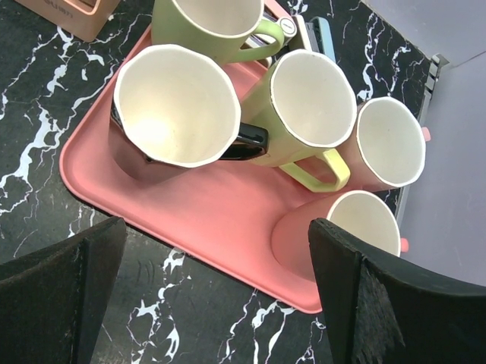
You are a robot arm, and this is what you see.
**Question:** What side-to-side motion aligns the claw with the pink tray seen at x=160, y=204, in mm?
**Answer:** I'd say 57 millimeters left.

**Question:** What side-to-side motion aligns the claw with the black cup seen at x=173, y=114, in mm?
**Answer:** I'd say 41 millimeters left.

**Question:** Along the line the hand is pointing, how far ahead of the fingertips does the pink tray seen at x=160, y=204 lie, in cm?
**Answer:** Roughly 10.1 centimeters ahead of the tips.

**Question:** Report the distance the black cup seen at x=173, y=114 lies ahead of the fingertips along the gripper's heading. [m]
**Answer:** 0.147 meters ahead.

